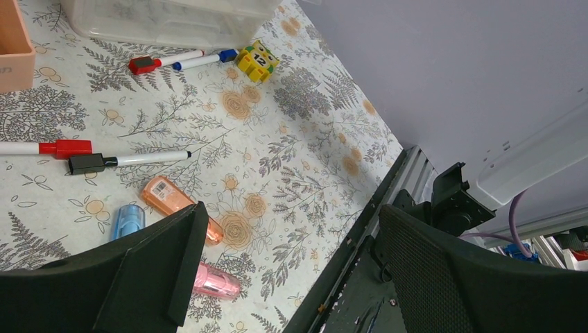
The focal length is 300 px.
Prompt: Tell me whether the blue-capped marker at <227, 55> needs to go down or up in the image to reach the red-capped marker at <66, 148>. Format: JSON
Response: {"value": "down"}

Prompt: With respect to the camera, is the blue-capped marker at <227, 55> moved farther or closer when it's brought to the red-capped marker at <66, 148>? Format: JSON
Response: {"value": "closer"}

Prompt: In the picture, would the red-capped marker at <66, 148> be moved right or left to get to the blue-capped marker at <227, 55>? Format: JSON
Response: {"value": "right"}

